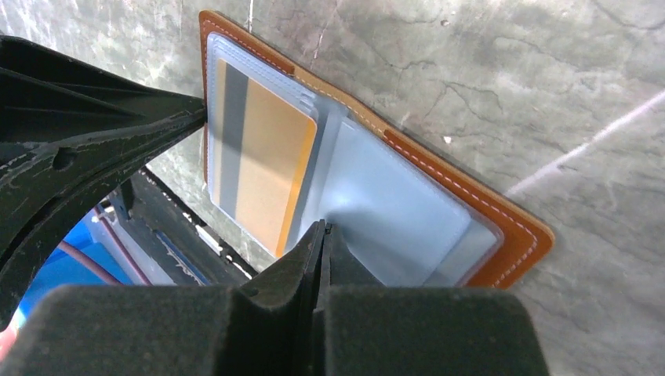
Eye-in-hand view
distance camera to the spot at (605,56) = 2.9 inches
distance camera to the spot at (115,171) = 5.4 inches
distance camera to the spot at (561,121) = 3.3 inches
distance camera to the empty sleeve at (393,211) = 4.8 inches
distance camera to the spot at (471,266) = 4.4 inches
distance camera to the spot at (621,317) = 3.7 inches
